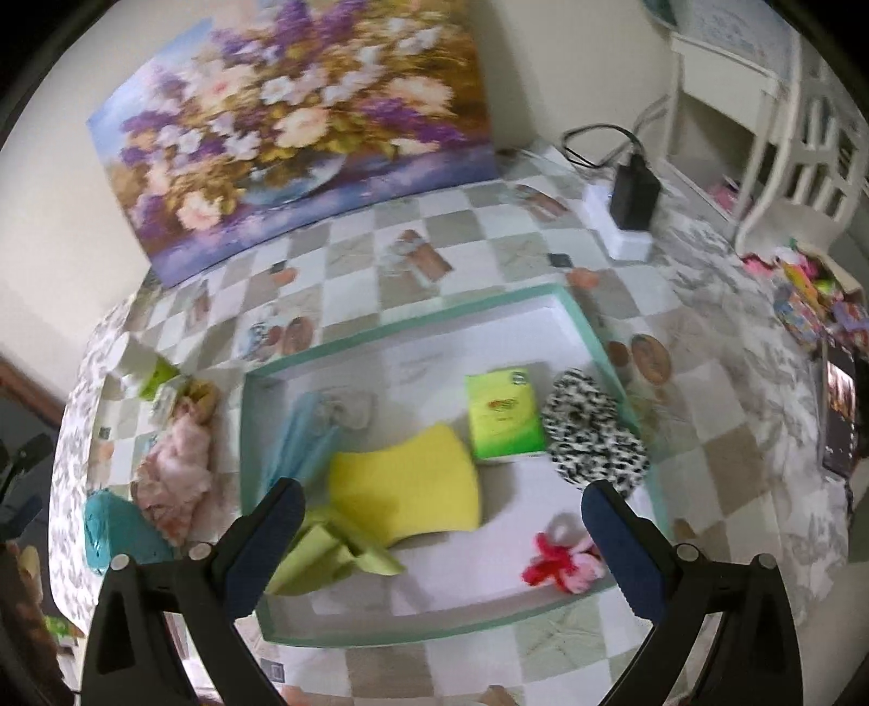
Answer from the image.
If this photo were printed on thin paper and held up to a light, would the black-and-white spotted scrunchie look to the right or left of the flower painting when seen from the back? Left.
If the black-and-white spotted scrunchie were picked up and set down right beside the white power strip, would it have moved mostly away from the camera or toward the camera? Away from the camera.
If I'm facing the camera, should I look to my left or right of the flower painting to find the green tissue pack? Left.
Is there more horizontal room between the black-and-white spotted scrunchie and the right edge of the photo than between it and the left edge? No.
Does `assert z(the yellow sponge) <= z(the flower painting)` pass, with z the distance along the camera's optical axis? Yes.
